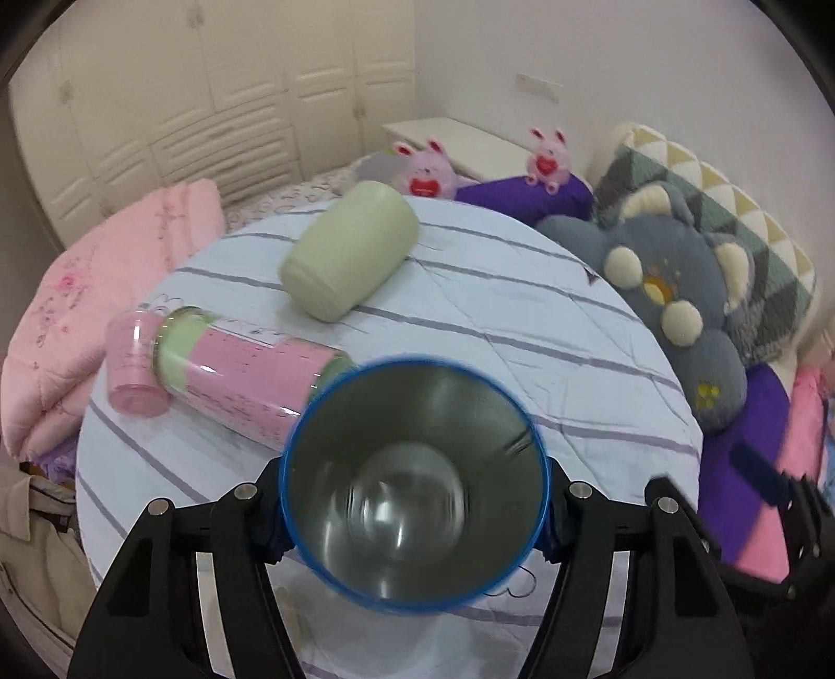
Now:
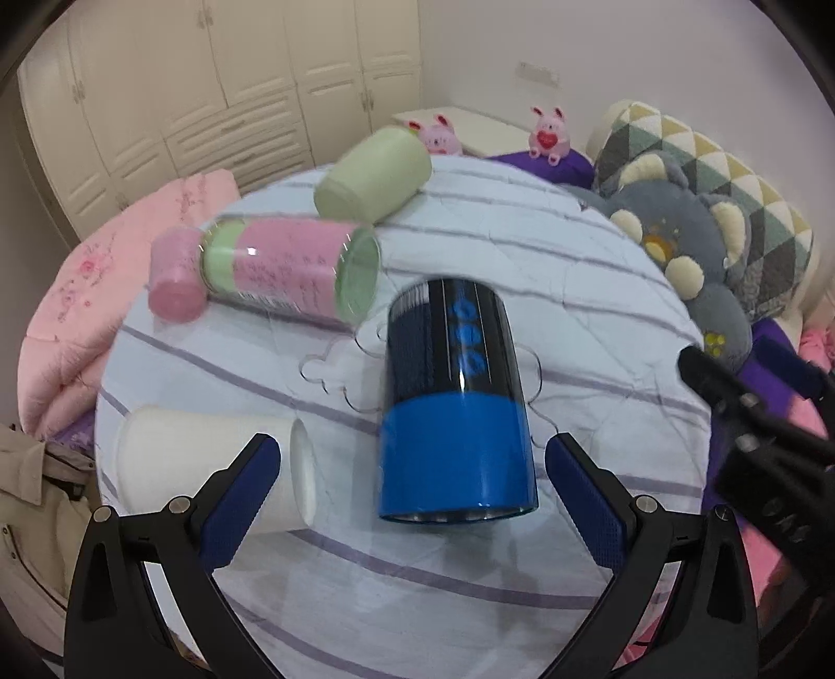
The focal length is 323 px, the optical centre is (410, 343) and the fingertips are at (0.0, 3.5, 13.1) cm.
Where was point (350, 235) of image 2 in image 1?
[320, 372]
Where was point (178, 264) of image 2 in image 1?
[132, 363]
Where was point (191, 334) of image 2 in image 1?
[155, 437]
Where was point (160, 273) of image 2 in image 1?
[116, 372]
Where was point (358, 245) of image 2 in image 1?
[329, 381]
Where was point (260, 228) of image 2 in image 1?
[216, 343]
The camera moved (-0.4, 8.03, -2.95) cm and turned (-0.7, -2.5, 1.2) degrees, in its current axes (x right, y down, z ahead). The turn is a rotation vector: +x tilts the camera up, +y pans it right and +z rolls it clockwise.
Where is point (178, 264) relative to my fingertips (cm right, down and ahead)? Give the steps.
Same point in image 1: (132, 363)
Lens distortion: too large to triangulate
Depth by eye ≈ 20.9 cm
Right of the camera ≈ -19.2 cm
Down from the camera ≈ -6.5 cm
From the fingertips = (right, down, depth) - fingertips = (-19.2, -6.5, 20.9) - (0.0, 3.5, 13.1) = (-19.2, -10.0, 7.8) cm
If I closed now, would that point be between the fingertips? no
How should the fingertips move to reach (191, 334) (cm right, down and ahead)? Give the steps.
Same point in image 1: (155, 437)
Lens distortion: too large to triangulate
Depth by eye ≈ 22.4 cm
Right of the camera ≈ -18.3 cm
Down from the camera ≈ -0.8 cm
From the fingertips = (right, down, depth) - fingertips = (-18.3, -0.8, 22.4) - (0.0, 3.5, 13.1) = (-18.3, -4.3, 9.3) cm
If I closed now, would that point be between the fingertips? no
